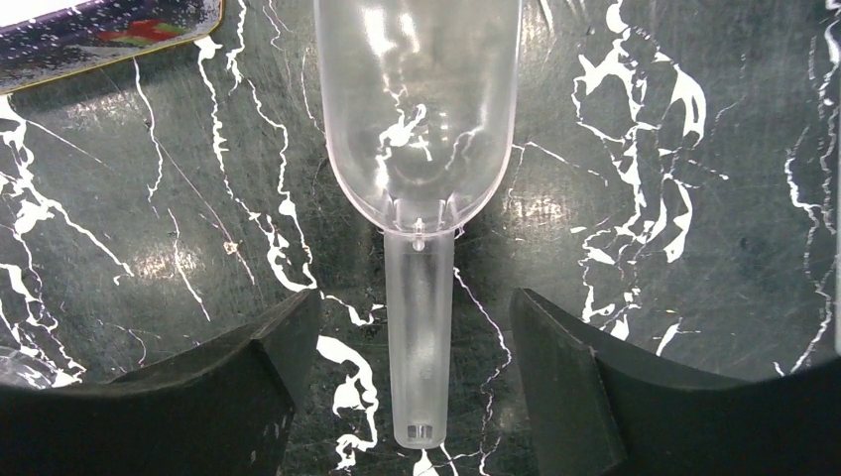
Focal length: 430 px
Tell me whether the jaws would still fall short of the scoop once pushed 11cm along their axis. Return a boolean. false
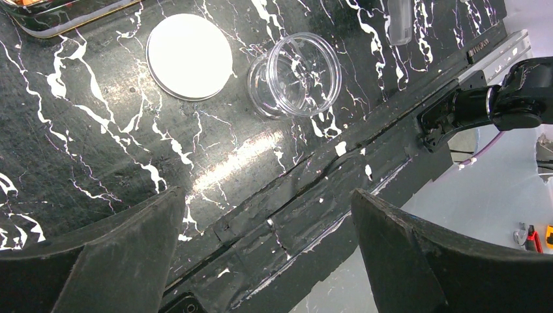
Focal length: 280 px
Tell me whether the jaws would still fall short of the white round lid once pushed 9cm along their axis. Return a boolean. true
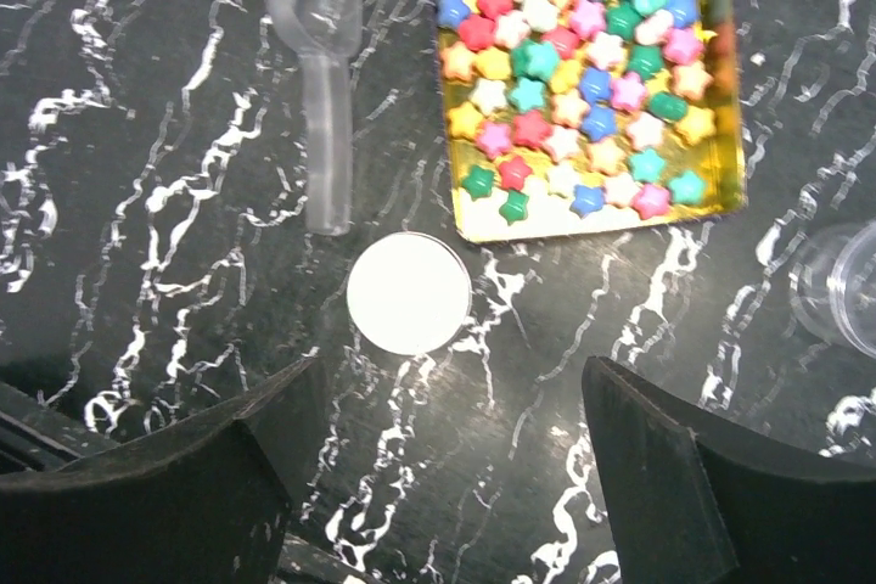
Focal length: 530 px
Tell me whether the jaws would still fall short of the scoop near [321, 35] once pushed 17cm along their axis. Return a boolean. true
